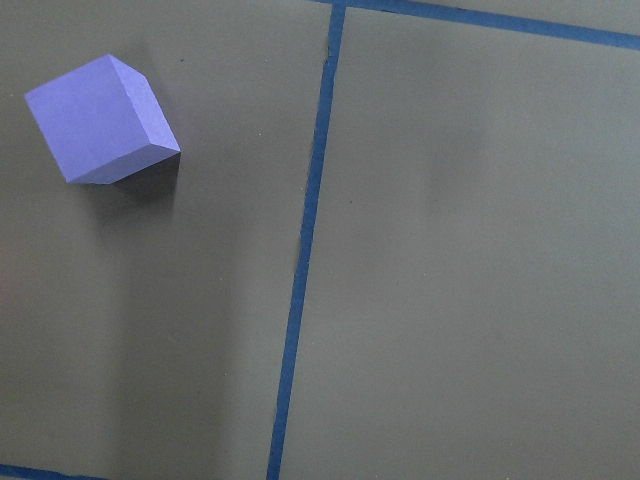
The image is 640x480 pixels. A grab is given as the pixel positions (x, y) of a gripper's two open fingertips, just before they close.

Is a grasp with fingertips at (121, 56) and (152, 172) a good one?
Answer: Yes

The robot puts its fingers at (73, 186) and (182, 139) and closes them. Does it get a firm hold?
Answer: Yes

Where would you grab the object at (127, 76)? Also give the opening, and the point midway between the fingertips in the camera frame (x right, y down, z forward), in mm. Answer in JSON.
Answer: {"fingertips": [[132, 56], [132, 184]], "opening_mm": 86, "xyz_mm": [-129, -80, 316]}

